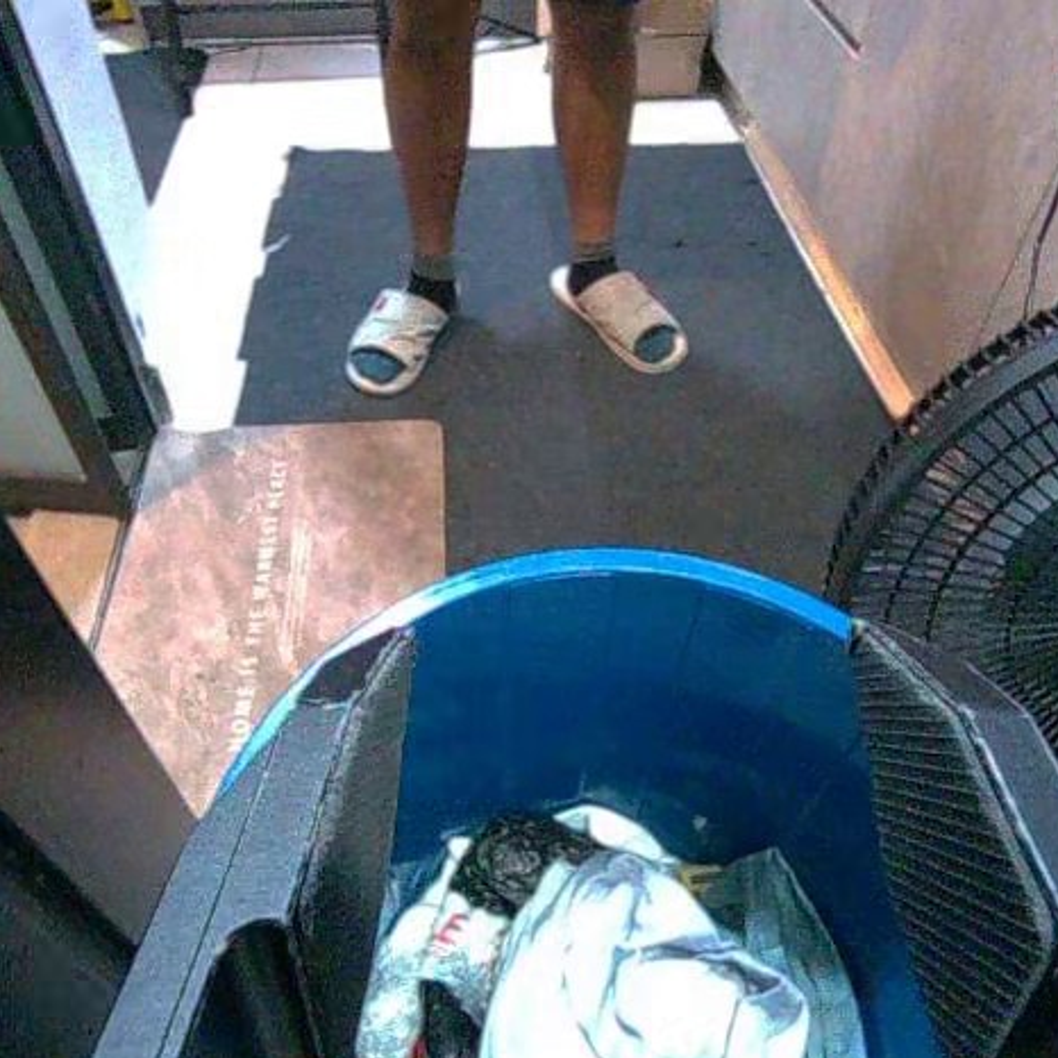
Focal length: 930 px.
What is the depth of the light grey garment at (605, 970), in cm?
44.8
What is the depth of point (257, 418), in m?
1.21
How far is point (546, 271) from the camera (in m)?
1.45
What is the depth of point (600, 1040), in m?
0.41
